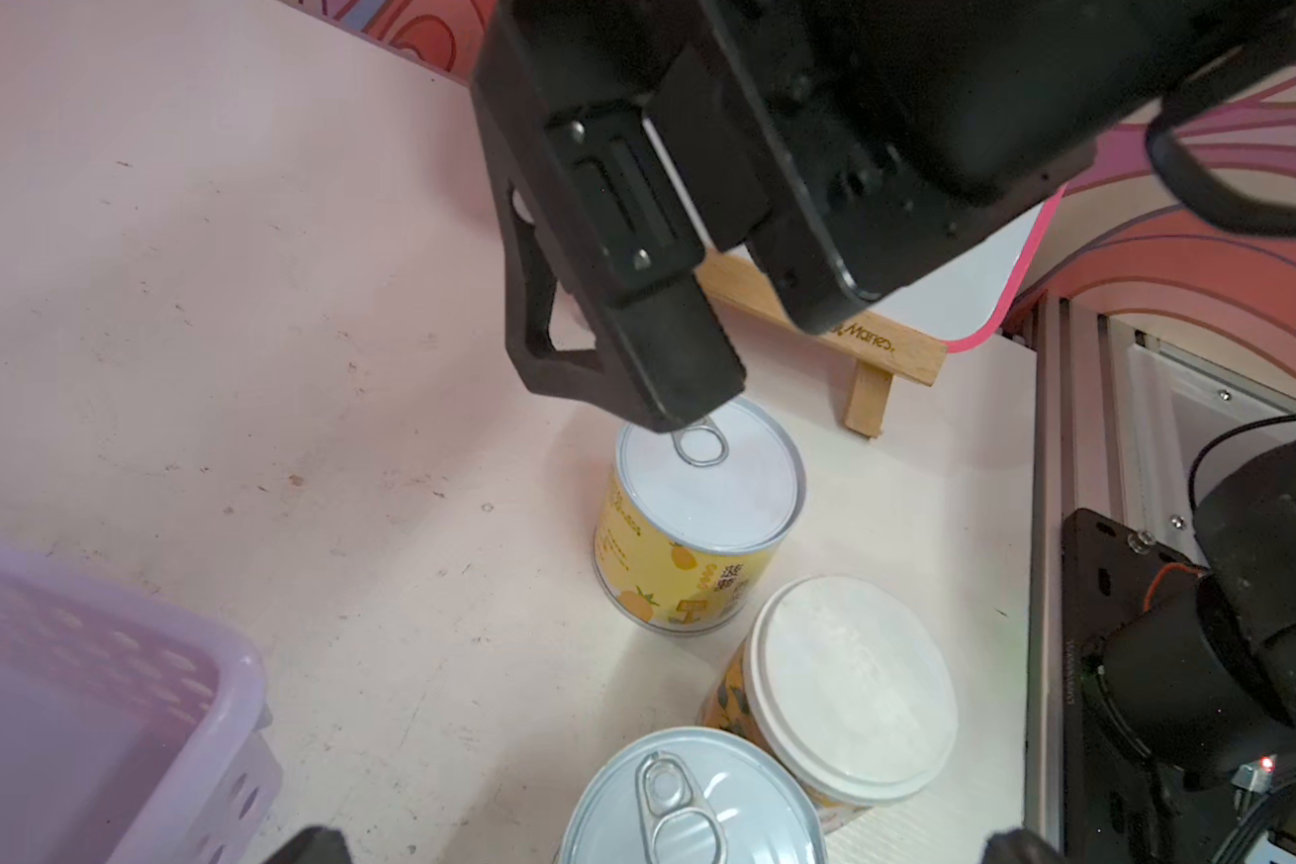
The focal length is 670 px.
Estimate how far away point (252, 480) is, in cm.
26.7
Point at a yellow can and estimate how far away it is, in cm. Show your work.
Pixel: (702, 508)
Endpoints: (628, 611), (751, 404)
Apparent size = √((751 - 628)² + (611 - 404)²) = 241 px
Physical size ≈ 9.1 cm
Depth = focal length · physical size / apparent size = 670 · 9.1 / 241 = 25.3 cm
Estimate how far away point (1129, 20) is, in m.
0.10
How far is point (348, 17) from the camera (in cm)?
56.1
